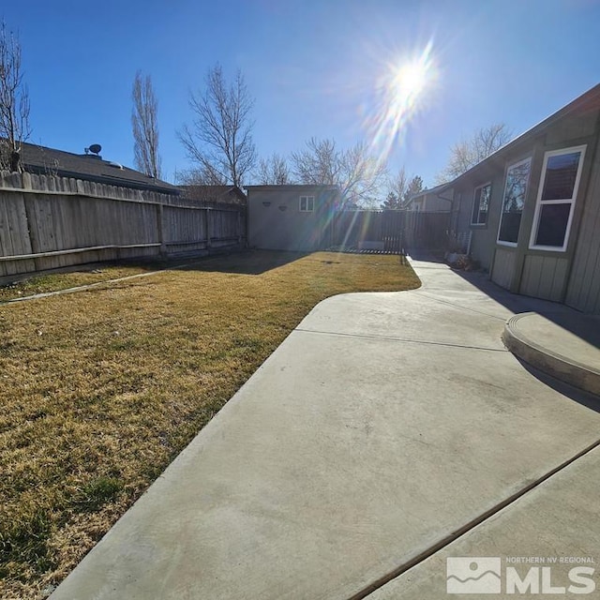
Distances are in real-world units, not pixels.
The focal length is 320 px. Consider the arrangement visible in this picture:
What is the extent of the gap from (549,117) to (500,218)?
3241mm

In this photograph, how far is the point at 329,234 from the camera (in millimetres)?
16234

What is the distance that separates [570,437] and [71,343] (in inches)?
180

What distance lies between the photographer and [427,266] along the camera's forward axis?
34.1 feet

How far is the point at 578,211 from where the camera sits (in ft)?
16.7

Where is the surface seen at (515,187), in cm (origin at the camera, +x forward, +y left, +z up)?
(716, -485, 255)

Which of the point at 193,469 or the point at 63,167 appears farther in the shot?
the point at 63,167

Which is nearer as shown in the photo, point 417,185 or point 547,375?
point 547,375

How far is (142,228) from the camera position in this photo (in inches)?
367

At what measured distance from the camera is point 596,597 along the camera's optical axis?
46.0 inches

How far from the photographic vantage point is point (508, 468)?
5.98ft

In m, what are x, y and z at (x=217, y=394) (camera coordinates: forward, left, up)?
(2.61, 0.68, -0.77)

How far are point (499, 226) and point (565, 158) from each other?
2.50 m

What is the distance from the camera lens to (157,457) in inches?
74.8

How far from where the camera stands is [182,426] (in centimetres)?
220

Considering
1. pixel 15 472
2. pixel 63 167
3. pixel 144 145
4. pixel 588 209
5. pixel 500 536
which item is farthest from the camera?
pixel 144 145

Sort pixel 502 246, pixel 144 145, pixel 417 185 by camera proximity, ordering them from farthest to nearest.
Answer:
pixel 417 185, pixel 144 145, pixel 502 246

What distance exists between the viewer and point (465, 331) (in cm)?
418

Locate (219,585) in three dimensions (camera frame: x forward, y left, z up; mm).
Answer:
(1192, 301, -1072)

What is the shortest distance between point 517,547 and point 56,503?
83.6 inches

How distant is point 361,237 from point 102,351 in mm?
14638

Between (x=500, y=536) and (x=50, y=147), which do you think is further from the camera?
(x=50, y=147)

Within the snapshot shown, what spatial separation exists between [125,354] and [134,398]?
3.12 feet
